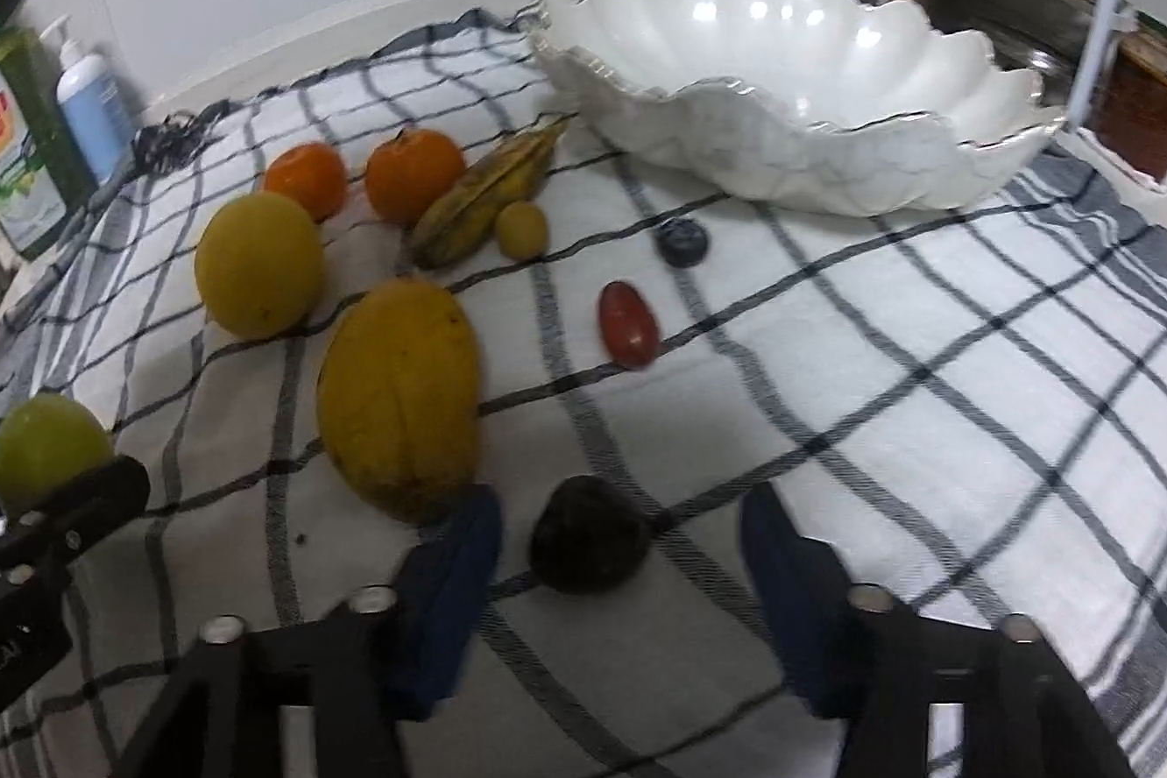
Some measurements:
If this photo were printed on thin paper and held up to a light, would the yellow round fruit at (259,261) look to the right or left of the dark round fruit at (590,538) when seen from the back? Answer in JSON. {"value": "right"}
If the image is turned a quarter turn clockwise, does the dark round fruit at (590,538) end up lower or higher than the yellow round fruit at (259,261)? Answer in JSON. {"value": "lower"}
